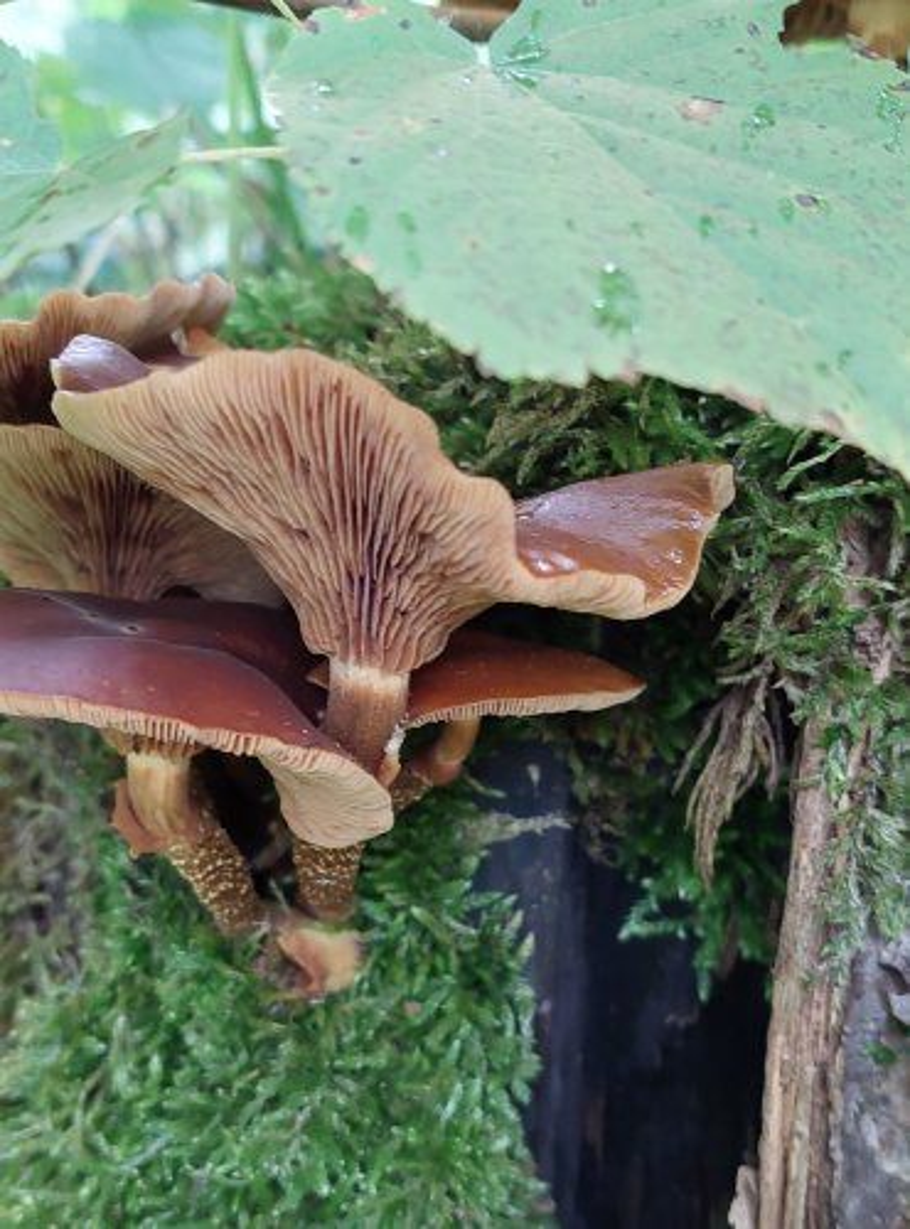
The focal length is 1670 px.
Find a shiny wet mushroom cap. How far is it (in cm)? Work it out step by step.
Location: (375, 517)
Opposite edges: (55, 409), (675, 600)
Size in pixels = √((675 − 55)² + (600 − 409)²) = 649 px
Real size ≈ 5.6 cm
Depth = focal length × real size / size in pixels = 1670 × 5.6 / 649 = 14.4 cm
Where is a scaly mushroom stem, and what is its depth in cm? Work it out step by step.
Location: (183, 829)
Opposite edges: (109, 731), (252, 927)
Size in pixels = √((252 − 109)² + (927 − 731)²) = 243 px
Real size ≈ 2.5 cm
Depth = focal length × real size / size in pixels = 1670 × 2.5 / 243 = 17.2 cm
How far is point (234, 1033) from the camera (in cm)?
18.1
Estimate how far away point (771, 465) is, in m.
0.17
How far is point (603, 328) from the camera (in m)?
0.12
